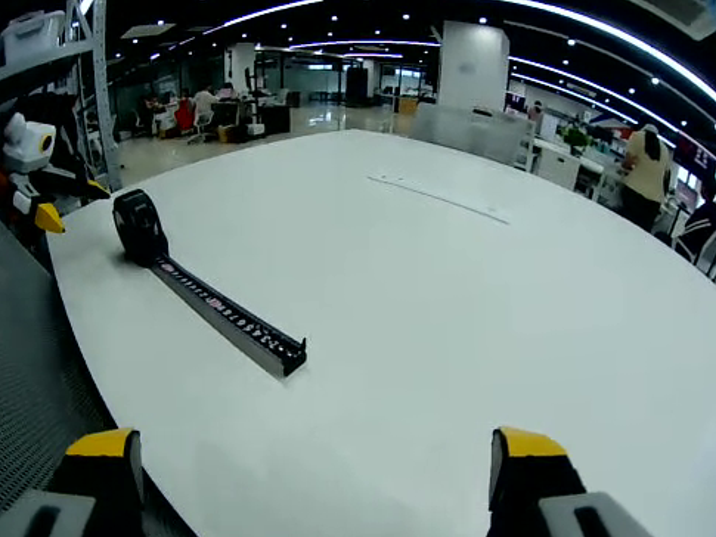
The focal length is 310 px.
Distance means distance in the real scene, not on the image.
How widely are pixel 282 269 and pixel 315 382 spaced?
0.505 feet

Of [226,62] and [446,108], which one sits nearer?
[446,108]

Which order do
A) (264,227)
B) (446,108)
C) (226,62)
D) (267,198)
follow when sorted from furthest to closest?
(226,62) → (446,108) → (267,198) → (264,227)

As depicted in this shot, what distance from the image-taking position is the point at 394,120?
5461 millimetres

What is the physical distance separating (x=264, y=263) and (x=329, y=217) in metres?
0.147

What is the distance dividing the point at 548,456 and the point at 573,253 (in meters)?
0.504

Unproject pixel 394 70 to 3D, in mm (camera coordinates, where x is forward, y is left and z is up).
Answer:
(5552, -893, 4134)

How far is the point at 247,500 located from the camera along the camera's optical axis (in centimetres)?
13.6

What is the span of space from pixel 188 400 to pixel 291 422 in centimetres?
7.9

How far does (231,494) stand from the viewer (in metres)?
0.137

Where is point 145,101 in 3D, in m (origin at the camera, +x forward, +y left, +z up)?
(4.376, 3.954, 3.384)

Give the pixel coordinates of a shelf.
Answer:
[64, 56]

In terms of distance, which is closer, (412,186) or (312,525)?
(312,525)

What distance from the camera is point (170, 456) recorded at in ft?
0.485

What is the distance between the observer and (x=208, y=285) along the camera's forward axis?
0.283 m

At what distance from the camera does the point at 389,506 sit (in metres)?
0.144

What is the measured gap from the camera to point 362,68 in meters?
5.560

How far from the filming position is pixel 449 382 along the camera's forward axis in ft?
0.746
